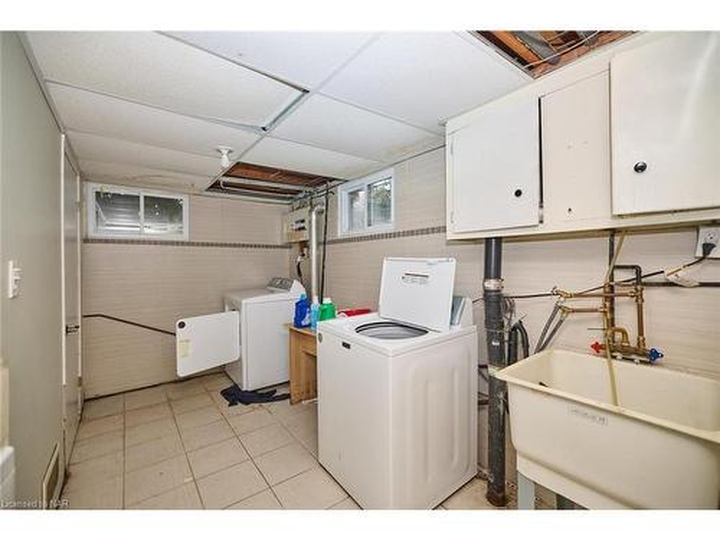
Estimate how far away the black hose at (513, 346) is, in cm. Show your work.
Edge pixels: (514, 324), (513, 364)
True size ≈ 22.7 cm
Size in pixels = √((514 − 513)² + (364 − 324)²) = 40 px
Focal length ≈ 300 px
Depth = focal length × true size / size in pixels = 300 × 22.7 / 40 = 170.2 cm
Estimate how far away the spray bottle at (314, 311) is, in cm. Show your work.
Edge pixels: (315, 295), (314, 330)
True size ≈ 30.0 cm
Size in pixels = √((315 − 314)² + (330 − 295)²) = 35 px
Depth = focal length × true size / size in pixels = 300 × 30.0 / 35 = 257.1 cm
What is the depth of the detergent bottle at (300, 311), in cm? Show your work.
Edge pixels: (302, 294), (302, 328)
True size ≈ 32.0 cm
Size in pixels = 328 − 294 = 34 px
Depth = focal length × true size / size in pixels = 300 × 32.0 / 34 = 282.4 cm
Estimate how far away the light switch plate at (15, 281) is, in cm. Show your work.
Edge pixels: (12, 260), (12, 298)
True size ≈ 13.3 cm
Size in pixels = 298 − 260 = 38 px
Depth = focal length × true size / size in pixels = 300 × 13.3 / 38 = 105.0 cm
